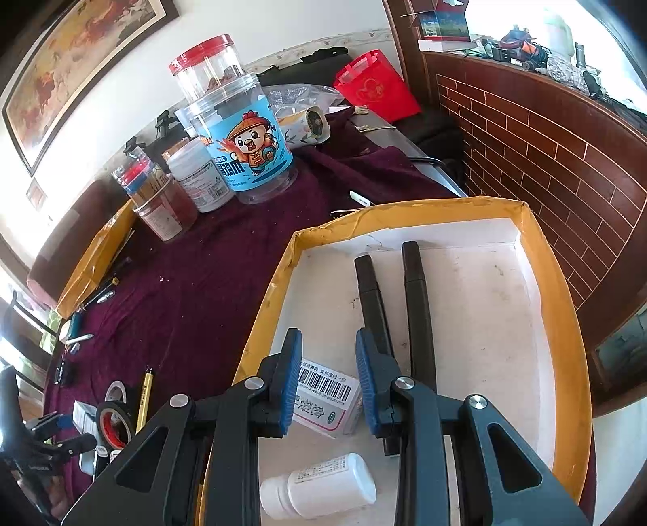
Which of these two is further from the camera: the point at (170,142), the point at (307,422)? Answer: The point at (170,142) is further.
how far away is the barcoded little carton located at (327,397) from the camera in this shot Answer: Maybe 4.5 in.
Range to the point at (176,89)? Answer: Looks like 40.3 in.
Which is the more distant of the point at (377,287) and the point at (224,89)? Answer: I think the point at (224,89).
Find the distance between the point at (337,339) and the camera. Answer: The camera is 6.6 in from the point at (337,339).
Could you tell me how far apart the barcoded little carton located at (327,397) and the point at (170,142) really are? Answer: Roughly 62.4 in.
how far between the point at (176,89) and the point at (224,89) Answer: ~58.5 in
